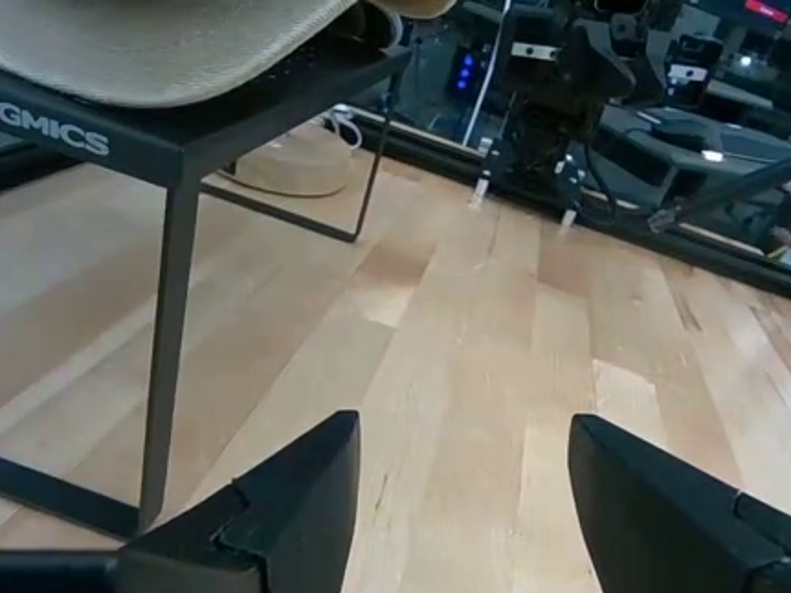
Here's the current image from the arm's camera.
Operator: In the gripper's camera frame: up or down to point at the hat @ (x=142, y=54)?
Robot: up
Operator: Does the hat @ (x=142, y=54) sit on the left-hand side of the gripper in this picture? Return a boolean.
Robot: True
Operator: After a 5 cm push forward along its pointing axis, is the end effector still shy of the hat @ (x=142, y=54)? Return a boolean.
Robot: True
